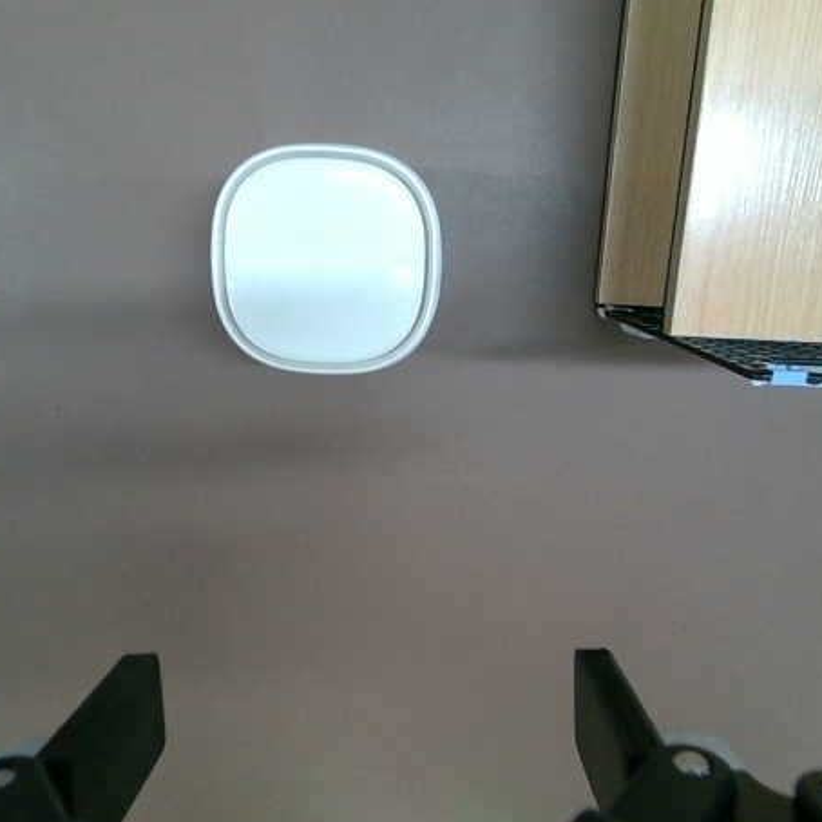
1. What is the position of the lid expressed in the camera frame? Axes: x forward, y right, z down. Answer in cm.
[39.6, -5.3, -8.4]
